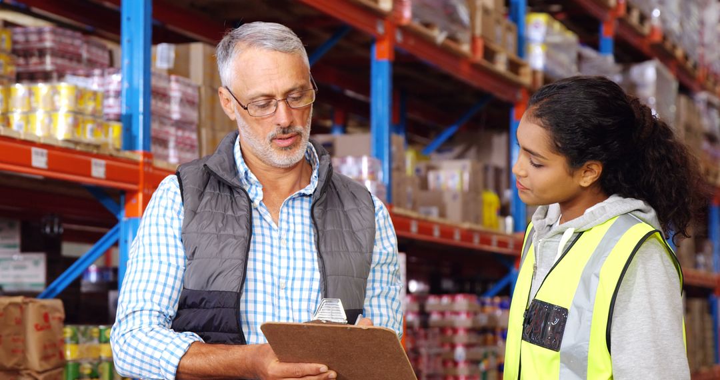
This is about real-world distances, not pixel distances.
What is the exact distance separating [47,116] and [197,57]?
1147mm

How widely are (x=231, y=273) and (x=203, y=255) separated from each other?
8 cm

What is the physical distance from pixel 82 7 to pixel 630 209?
14.4 ft

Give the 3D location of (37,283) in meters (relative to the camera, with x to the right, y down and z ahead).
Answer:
(-1.71, 0.49, 4.85)

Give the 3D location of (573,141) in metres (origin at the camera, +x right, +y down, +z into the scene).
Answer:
(0.52, -0.12, 2.22)

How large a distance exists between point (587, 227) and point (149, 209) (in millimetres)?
1097

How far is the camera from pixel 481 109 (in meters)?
9.16

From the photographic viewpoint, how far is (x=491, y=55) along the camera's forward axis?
759 cm

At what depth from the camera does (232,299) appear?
2244 mm

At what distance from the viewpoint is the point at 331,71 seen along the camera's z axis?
756cm

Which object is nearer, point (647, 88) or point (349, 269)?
point (349, 269)

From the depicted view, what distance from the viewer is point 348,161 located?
5707 millimetres

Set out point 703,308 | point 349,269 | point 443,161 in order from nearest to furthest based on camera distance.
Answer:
point 349,269, point 443,161, point 703,308

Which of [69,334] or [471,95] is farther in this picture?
[471,95]

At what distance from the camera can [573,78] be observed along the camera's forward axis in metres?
2.32

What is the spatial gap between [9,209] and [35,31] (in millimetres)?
1349

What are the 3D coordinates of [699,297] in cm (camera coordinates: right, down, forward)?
(525, 166, 1410)

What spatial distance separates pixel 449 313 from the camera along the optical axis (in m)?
7.21

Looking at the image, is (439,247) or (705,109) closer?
(439,247)

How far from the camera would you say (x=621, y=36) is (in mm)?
9742

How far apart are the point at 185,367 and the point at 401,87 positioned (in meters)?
6.55

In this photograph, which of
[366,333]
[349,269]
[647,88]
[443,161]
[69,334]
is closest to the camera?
[366,333]

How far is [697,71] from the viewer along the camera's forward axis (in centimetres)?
1170
